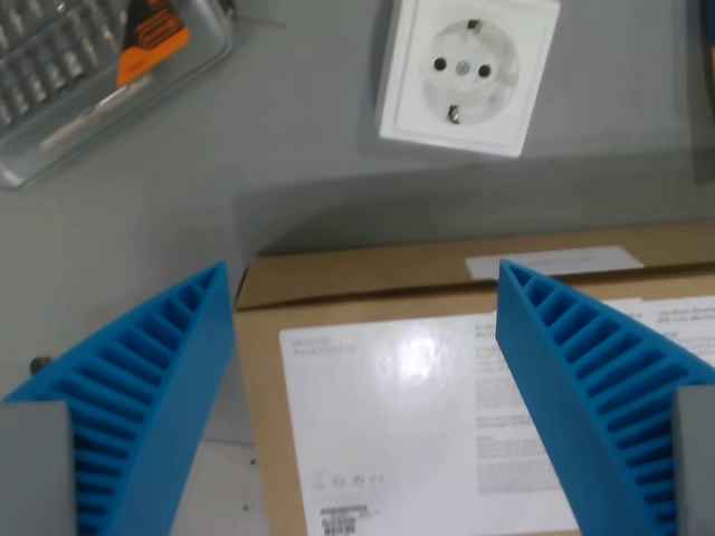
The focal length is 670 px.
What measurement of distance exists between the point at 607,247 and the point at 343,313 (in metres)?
0.129

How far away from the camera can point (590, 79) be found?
31.8cm

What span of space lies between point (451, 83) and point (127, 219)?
0.576ft

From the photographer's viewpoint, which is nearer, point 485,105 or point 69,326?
point 485,105

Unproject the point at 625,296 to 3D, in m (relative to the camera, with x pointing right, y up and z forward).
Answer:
(0.115, -0.009, 0.296)

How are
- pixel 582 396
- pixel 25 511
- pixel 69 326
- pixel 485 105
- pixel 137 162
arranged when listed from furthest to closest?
1. pixel 69 326
2. pixel 137 162
3. pixel 485 105
4. pixel 582 396
5. pixel 25 511

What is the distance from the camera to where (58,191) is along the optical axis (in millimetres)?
338

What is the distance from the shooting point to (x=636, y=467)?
0.318 ft

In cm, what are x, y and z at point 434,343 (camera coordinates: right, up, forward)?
(3.3, -3.1, 30.5)

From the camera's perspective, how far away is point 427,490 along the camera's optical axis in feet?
1.112

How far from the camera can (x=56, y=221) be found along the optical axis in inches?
13.58

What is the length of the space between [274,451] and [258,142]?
0.151 m

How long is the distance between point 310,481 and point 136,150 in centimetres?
18.4

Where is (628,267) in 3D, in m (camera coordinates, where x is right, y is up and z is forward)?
(0.116, 0.003, 0.294)

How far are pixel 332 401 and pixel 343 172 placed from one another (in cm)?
11.2

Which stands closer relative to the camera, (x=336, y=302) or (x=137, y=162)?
(x=336, y=302)

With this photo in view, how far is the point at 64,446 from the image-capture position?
0.290 feet

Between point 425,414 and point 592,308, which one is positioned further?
point 425,414

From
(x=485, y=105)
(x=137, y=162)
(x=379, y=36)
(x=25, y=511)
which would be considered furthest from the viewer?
(x=137, y=162)

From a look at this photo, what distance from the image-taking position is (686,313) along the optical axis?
0.300 m

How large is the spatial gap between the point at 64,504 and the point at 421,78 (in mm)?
228

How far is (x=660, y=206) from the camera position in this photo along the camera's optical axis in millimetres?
344

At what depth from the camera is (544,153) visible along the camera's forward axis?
332 mm
